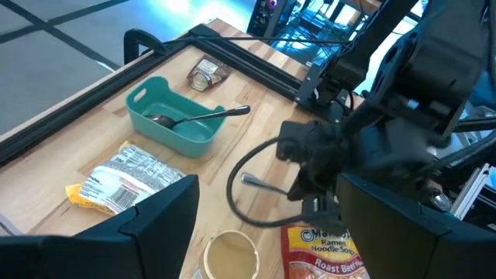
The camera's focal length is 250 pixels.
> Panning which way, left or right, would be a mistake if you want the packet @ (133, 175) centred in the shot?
right
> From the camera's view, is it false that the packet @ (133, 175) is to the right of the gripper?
yes
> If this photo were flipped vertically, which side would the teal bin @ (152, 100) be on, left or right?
left
